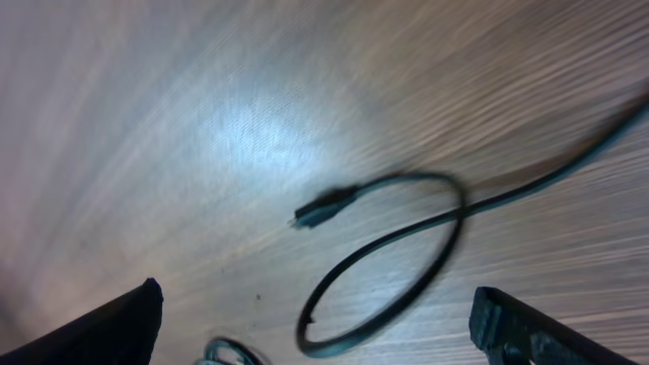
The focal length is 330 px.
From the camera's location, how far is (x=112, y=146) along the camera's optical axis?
32.6 centimetres

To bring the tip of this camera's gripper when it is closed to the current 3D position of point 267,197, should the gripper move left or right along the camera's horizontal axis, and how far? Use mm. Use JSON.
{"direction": "left", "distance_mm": 43}

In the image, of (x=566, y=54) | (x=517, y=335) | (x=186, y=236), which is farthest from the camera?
(x=186, y=236)

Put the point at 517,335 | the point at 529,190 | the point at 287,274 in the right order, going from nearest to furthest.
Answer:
the point at 517,335 < the point at 529,190 < the point at 287,274

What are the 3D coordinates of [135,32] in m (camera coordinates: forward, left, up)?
(0.253, 0.144, 0.116)

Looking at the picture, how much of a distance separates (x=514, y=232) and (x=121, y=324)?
0.639 ft

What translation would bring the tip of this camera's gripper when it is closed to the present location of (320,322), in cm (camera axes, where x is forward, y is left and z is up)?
(20.2, 0.0, -9.3)

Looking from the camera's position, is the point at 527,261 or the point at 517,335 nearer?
the point at 517,335

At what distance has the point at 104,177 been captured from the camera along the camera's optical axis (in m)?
0.355

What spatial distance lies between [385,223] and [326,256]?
2.42 inches

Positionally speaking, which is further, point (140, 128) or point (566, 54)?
point (140, 128)

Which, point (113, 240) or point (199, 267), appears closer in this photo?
point (199, 267)

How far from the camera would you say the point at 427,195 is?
20.3 cm

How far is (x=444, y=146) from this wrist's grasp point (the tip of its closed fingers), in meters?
0.128

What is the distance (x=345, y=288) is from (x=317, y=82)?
0.161 metres

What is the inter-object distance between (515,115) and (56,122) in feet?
1.411

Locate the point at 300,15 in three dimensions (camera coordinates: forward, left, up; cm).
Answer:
(19.2, 1.2, 9.8)

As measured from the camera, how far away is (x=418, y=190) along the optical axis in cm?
20.4

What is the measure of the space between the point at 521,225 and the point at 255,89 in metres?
0.187

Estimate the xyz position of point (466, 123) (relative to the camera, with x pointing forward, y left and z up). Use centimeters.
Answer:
(17.6, -7.9, 3.2)

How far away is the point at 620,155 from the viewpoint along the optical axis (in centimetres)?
15.3

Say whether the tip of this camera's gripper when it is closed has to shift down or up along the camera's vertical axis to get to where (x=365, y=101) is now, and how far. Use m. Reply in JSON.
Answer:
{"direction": "up", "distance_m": 0.083}

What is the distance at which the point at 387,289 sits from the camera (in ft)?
0.810

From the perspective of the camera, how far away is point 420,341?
0.834ft

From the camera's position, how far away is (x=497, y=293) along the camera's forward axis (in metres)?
0.088

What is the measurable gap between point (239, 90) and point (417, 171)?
13.4cm

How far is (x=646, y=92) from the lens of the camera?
0.141m
